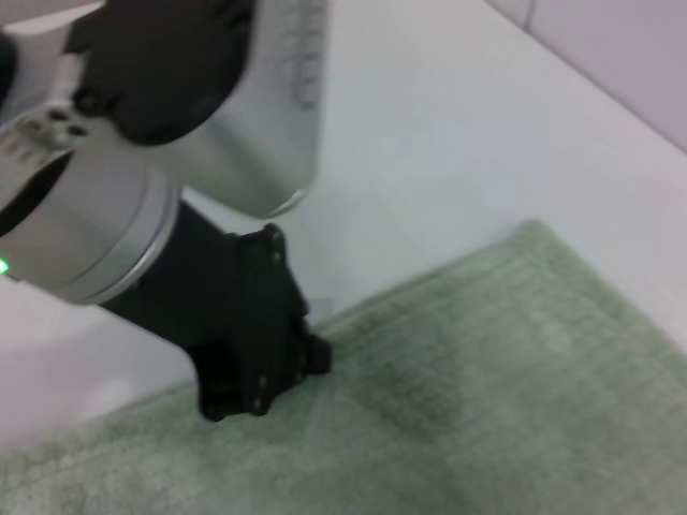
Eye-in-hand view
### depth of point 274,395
Approx. 10.6 inches.

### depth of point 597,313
Approx. 13.7 inches.

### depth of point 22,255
Approx. 7.0 inches.

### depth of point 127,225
Approx. 7.5 inches.

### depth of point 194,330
Approx. 9.2 inches.

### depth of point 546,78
Approx. 18.7 inches.

